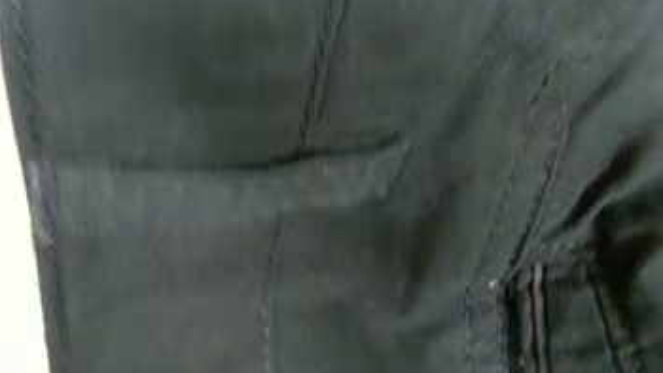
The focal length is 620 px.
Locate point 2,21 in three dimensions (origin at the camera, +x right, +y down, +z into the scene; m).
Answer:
(-0.067, -0.033, 0.125)

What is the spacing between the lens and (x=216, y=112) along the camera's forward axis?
13.9 cm

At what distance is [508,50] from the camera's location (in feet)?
0.529

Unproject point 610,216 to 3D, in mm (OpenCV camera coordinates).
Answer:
(80, 9, 176)

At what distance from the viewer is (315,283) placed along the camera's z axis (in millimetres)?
151

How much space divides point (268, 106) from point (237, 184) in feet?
0.063

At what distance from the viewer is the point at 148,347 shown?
0.139 metres

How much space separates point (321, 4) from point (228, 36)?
23mm

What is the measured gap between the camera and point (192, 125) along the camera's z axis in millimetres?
137

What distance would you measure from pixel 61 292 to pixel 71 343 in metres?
0.012

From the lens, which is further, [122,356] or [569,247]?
[569,247]

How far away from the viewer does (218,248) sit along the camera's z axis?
0.464ft

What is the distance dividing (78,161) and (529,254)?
117mm

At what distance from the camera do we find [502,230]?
16.4cm

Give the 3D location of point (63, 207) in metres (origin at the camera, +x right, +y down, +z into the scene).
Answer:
(-0.057, 0.004, 0.131)

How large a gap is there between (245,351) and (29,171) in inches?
2.49

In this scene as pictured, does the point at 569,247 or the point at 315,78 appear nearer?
the point at 315,78

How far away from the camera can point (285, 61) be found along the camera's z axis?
142 millimetres

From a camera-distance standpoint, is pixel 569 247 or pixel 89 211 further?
pixel 569 247

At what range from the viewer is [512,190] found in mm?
164

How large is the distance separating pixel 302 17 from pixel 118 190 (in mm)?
56
